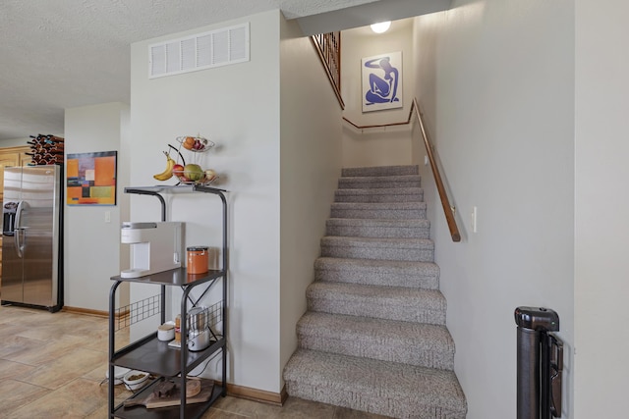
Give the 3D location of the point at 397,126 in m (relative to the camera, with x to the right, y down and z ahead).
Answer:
(1.40, -1.41, 4.56)

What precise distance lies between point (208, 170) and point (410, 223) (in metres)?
1.91

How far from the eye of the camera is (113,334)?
4.86ft

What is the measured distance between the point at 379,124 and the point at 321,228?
276 centimetres

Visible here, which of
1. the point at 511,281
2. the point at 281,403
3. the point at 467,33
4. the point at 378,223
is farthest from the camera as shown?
the point at 378,223

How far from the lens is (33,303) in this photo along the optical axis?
11.0ft

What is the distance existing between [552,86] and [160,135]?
212 centimetres

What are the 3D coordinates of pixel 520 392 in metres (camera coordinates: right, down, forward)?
(0.48, 0.43, 0.63)

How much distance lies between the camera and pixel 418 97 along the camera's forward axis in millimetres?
3346

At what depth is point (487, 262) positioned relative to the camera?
113 cm

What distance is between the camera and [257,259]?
1.71 meters

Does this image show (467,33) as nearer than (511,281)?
No

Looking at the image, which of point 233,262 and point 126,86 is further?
point 126,86

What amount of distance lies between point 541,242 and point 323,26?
2.05 m

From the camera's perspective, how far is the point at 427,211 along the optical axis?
9.12 ft

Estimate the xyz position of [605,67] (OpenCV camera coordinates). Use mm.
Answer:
(615, -301, 568)

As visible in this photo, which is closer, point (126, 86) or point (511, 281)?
point (511, 281)

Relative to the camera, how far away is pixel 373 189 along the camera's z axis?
3.31 metres

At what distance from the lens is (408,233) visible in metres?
2.66

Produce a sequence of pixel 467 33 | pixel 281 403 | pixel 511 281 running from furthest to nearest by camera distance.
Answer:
pixel 281 403
pixel 467 33
pixel 511 281

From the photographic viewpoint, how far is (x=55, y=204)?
3.30 metres

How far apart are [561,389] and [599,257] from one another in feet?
1.01

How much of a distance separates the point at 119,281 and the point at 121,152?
7.18 feet
